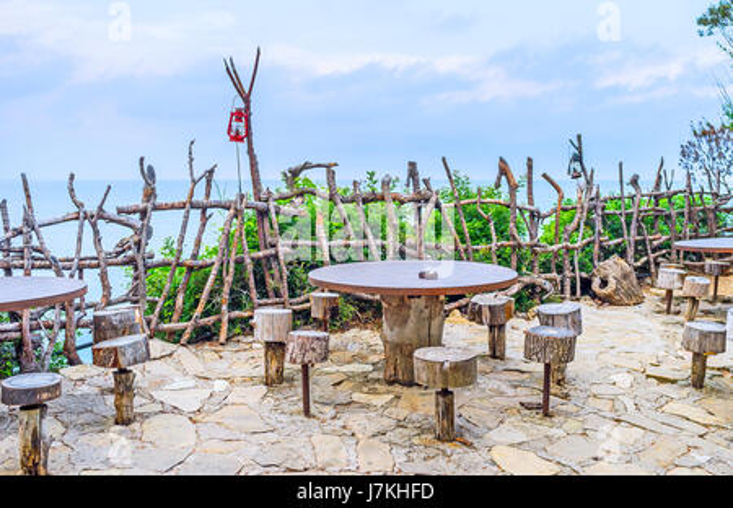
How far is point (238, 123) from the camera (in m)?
5.92
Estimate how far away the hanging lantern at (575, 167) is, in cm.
684.0
